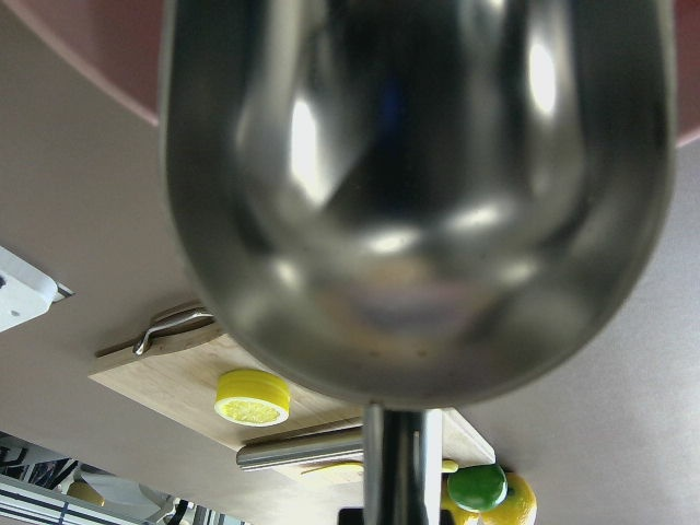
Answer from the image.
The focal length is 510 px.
| range offset the spot at (6,489) behind the spot at (21,426) (cm) | 50.2 |
| the spot at (405,476) distance from viewpoint (cm) | 10.7 |
| est. distance the spot at (662,151) to the spot at (405,476) (cm) | 9.2 |
| d(the spot at (269,89), the spot at (351,191)) (cm) | 3.0 |
| distance the spot at (170,264) to the spot at (6,489) (cm) | 107.3 |
| the spot at (662,151)/the spot at (170,264) farther from lens | spot at (170,264) |
